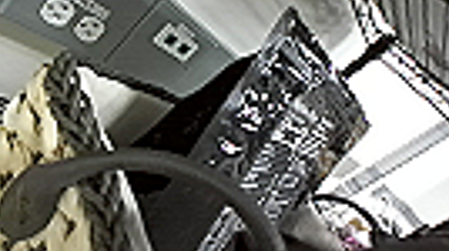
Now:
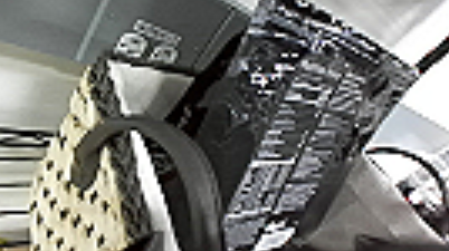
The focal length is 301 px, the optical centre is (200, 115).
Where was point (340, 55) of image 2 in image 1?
moved
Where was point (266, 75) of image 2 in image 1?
moved
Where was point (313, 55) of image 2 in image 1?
moved
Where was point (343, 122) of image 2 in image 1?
moved
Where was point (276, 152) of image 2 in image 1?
moved
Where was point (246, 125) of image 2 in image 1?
moved
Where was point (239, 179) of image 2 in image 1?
moved
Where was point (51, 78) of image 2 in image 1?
out of view
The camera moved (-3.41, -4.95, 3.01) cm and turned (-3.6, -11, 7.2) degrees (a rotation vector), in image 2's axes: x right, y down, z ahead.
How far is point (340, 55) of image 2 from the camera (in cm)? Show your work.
In image 1: it moved, so can't triangulate
Depth ≈ 26.8 cm
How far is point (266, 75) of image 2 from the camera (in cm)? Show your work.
In image 1: it moved, so can't triangulate
Depth ≈ 23.4 cm
